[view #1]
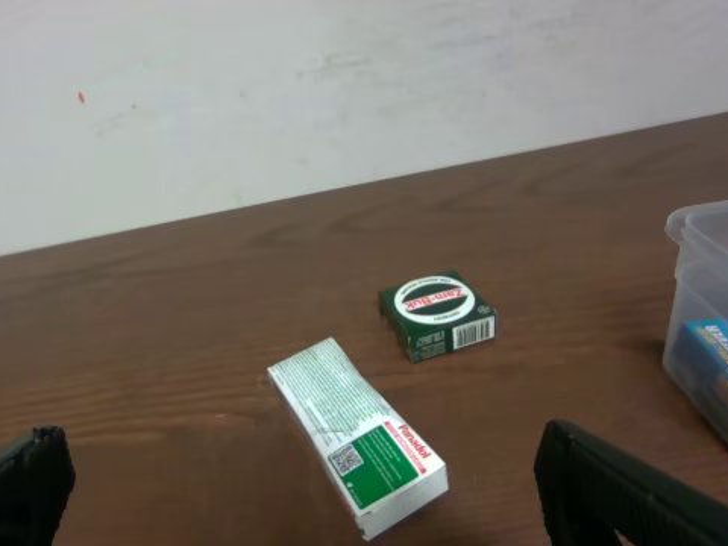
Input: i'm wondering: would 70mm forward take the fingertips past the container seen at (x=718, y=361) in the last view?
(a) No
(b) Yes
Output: (a) No
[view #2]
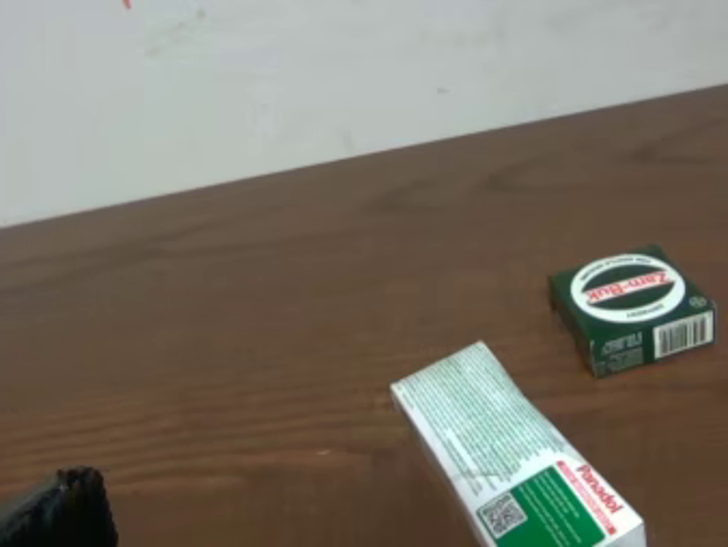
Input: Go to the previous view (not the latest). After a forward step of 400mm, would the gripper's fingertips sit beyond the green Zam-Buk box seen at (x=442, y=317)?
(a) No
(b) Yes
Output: (b) Yes
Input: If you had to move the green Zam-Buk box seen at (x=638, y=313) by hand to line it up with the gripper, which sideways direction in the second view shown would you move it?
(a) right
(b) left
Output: (b) left
